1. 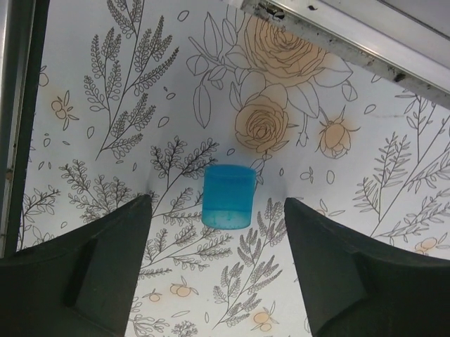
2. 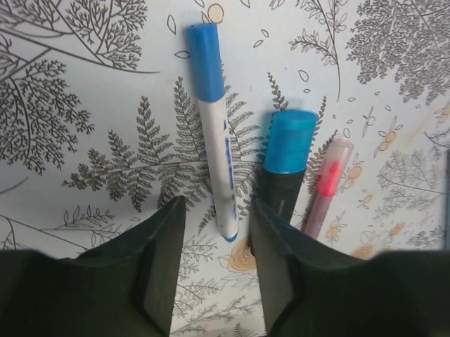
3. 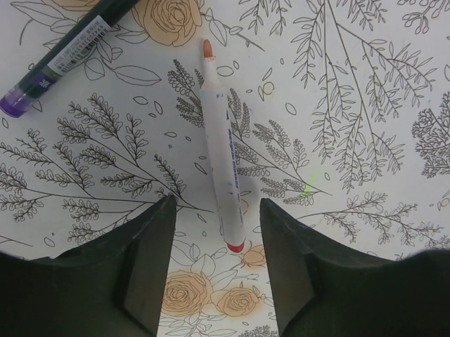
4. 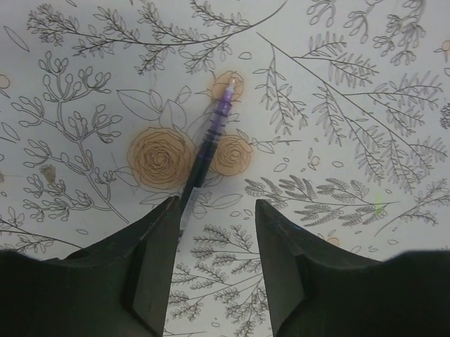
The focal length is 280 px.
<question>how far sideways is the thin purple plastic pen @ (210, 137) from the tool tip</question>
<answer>Looks like 0.4 cm left.</answer>
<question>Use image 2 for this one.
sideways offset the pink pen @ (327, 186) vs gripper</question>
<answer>Around 7.5 cm right.</answer>
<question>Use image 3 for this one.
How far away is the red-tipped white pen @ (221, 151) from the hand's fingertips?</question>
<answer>It's 3.0 cm.</answer>
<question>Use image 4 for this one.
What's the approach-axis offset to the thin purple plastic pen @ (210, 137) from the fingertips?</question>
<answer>Estimated 3.6 cm.</answer>
